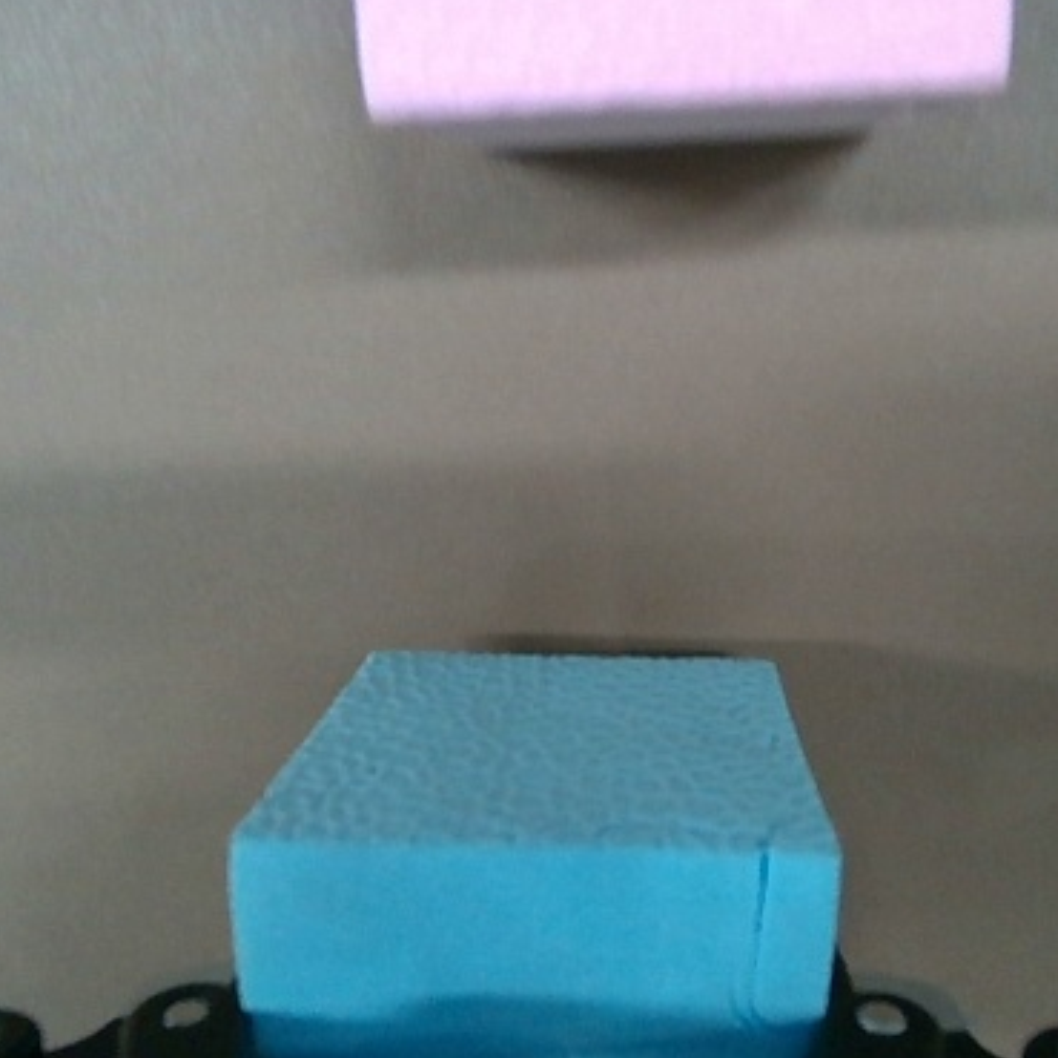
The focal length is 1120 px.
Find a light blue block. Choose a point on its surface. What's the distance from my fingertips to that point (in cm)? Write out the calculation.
Where the fingertips would meet: at (564, 945), depth: about 16.4 cm
Light blue block: at (577, 850), depth: about 10.7 cm
Ahead = object depth - fingertip depth = 10.7 - 16.4 = -5.7 cm
Right of the fingertips: about 0.5 cm
Down from the fingertips: about -3.1 cm
Total distance = sqrt(ahead^2 + right^2 + down^2) = sqrt((-5.7)^2 + 0.5^2 + (-3.1)^2) = 6.5 cm
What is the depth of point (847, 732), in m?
0.181
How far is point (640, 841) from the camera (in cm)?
10.9
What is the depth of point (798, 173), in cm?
15.8
